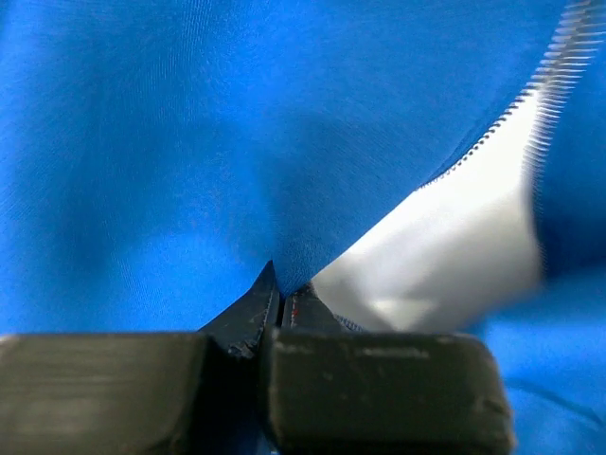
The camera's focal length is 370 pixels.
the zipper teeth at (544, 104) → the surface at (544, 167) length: 2.7 cm
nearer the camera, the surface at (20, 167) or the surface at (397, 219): the surface at (20, 167)
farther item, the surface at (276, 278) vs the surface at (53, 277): the surface at (53, 277)
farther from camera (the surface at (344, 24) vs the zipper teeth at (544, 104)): the zipper teeth at (544, 104)
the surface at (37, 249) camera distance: 15.6 cm
